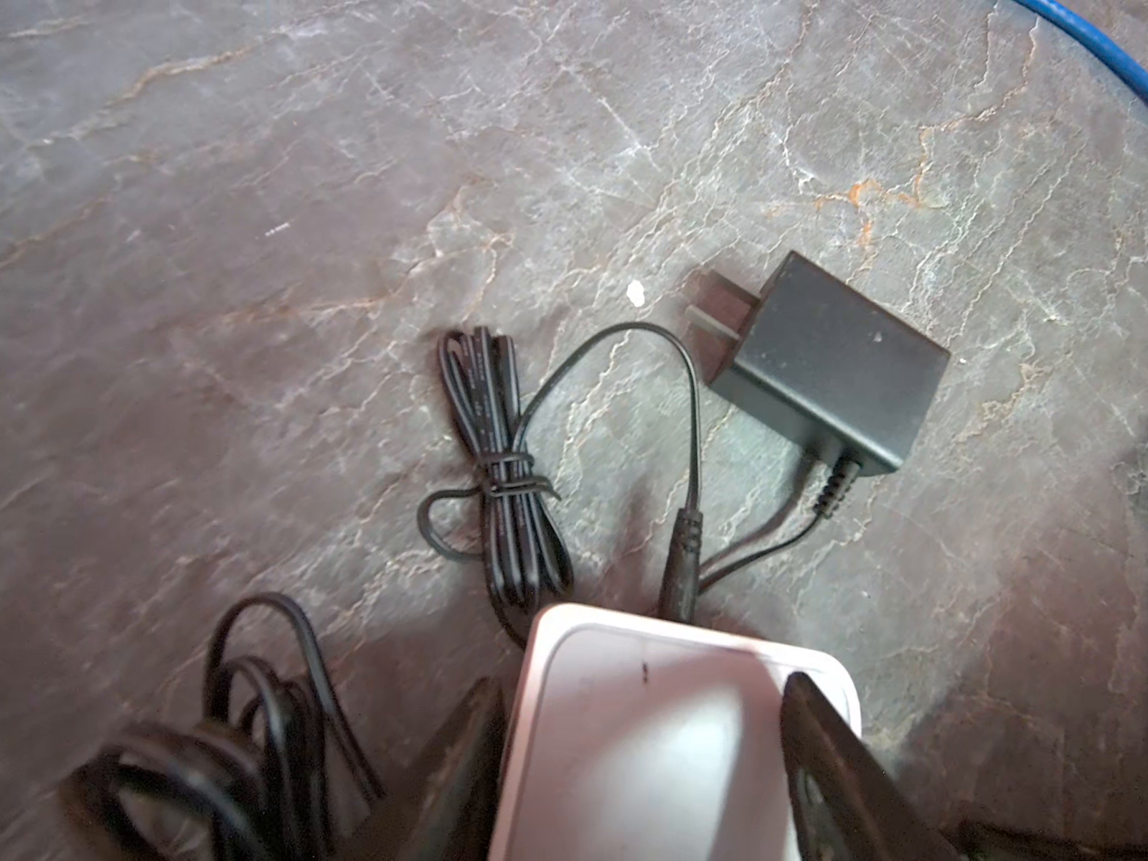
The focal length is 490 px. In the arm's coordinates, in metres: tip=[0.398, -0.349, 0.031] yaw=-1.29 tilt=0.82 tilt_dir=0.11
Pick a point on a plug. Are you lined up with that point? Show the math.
Plug: at (827, 369)
Spot straight below the gripper: (638, 708)
Gap right in the image ≈ 0.047 m
Gap up in the image ≈ 0.069 m
Image right, in the arm's axes = (cos(yaw), sin(yaw)) = (cos(-1.29), sin(-1.29)) = (0.277, -0.961)
Image up, in the arm's axes = (-sin(yaw), cos(yaw)) = (0.961, 0.277)
Move = gap right * image right + gap up * image up = 0.047 * (0.277, -0.961) + 0.069 * (0.961, 0.277) = (0.079, -0.026) m
Target = tip + move = (0.398, -0.349) + (0.079, -0.026) = (0.477, -0.375) m
Length of the move = sqrt(0.079^2 + (-0.026)^2) = 0.083 m
Lined up (within 0.02 m)? 0.083 >= 0.02, so no
